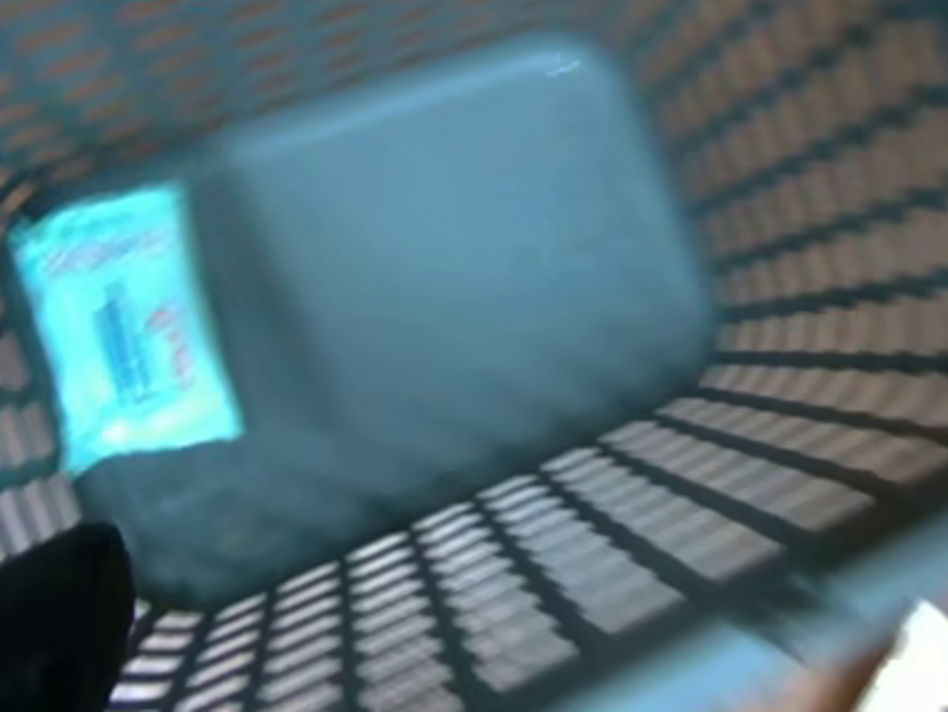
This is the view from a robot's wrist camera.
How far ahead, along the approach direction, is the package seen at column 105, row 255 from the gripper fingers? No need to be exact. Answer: about 11 inches
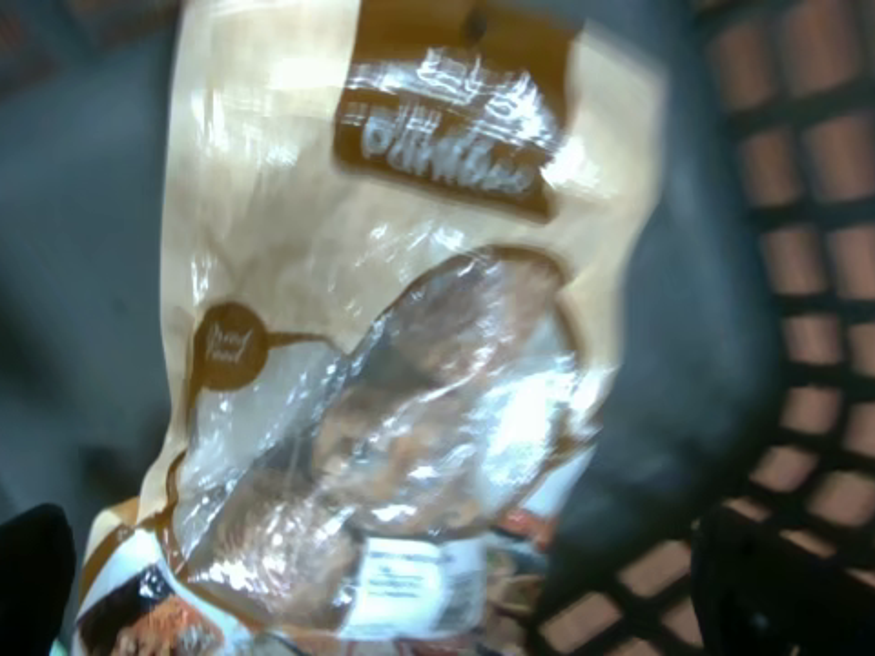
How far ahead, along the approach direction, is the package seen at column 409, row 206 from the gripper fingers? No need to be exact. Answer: about 4 inches
